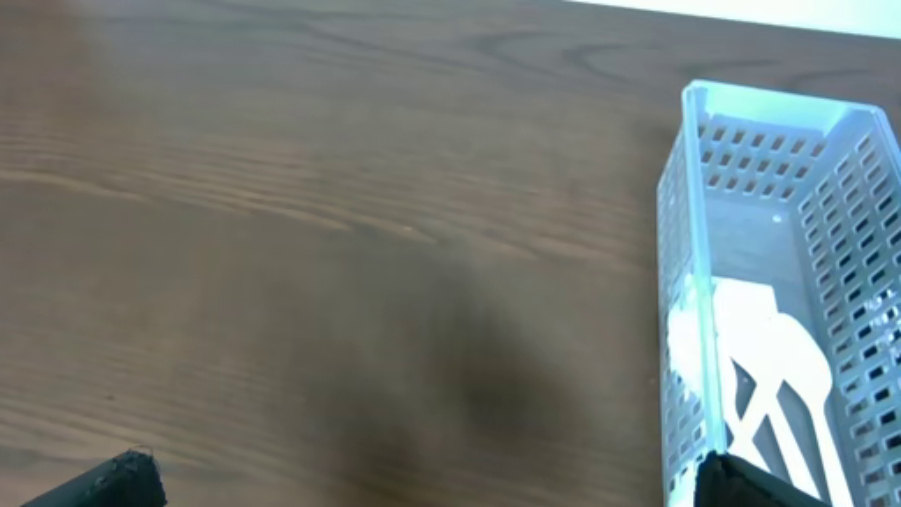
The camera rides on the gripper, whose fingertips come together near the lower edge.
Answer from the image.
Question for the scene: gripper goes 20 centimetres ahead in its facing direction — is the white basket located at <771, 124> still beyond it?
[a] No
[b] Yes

b

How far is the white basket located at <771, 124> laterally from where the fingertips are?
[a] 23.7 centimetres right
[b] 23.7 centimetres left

a

